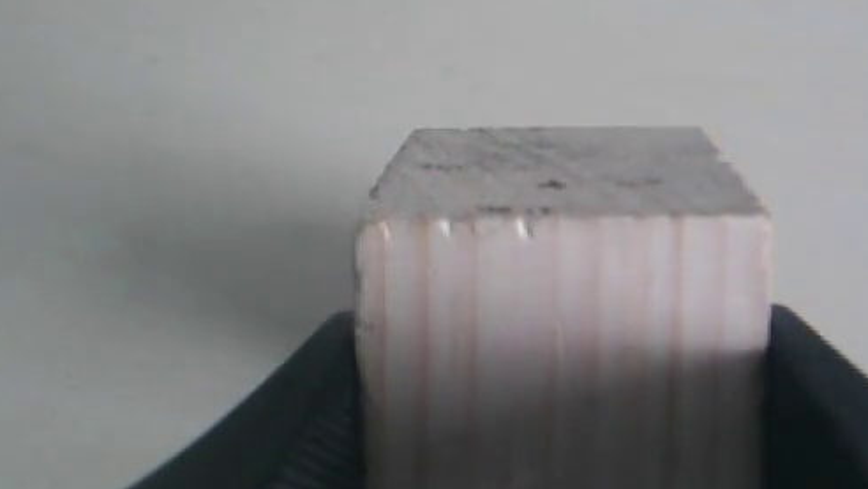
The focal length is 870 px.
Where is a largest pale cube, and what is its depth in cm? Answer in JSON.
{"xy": [565, 279], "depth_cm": 9.8}
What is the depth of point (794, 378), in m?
0.095
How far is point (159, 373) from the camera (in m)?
0.416
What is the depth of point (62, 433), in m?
0.417
